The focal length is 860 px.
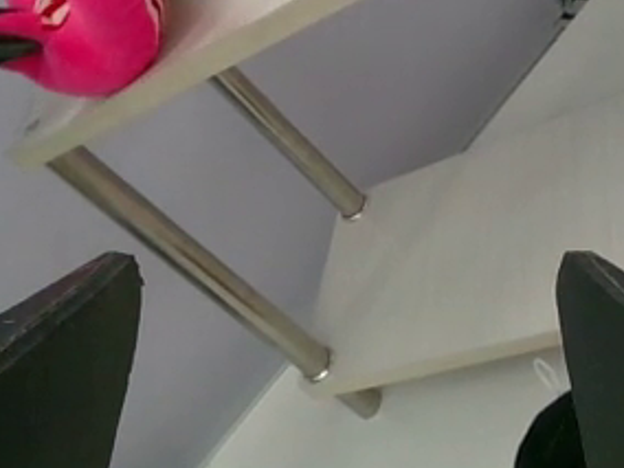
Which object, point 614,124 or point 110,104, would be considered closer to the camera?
point 110,104

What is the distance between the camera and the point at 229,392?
2.849 ft

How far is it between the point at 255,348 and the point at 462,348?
32.3 centimetres

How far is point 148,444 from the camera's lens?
0.846 metres

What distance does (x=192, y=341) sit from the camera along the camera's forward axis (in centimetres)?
83.5

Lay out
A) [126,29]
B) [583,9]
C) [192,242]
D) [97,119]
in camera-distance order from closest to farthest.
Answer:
[126,29] < [97,119] < [192,242] < [583,9]

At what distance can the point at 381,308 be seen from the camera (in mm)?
666

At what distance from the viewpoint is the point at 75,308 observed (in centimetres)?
11.9

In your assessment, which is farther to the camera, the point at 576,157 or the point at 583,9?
the point at 583,9

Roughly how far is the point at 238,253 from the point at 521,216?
30.5 cm

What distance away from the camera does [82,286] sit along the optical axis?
124 mm

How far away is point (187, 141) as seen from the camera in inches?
30.55

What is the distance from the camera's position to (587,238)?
0.570m

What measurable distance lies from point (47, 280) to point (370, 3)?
38.6 cm

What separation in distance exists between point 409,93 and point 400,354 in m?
0.324

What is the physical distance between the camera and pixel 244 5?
41.7 cm

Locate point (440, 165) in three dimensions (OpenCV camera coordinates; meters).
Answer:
(0.109, -0.058, 0.724)

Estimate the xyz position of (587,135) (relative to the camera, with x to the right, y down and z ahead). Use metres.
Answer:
(0.206, -0.074, 0.628)

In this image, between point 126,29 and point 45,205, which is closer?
point 126,29

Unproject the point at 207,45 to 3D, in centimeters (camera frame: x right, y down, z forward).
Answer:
(-5.0, -9.2, 41.7)

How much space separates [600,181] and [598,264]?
0.490 m

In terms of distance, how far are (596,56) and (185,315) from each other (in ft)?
1.494

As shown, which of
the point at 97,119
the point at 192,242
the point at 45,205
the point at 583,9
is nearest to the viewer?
the point at 97,119
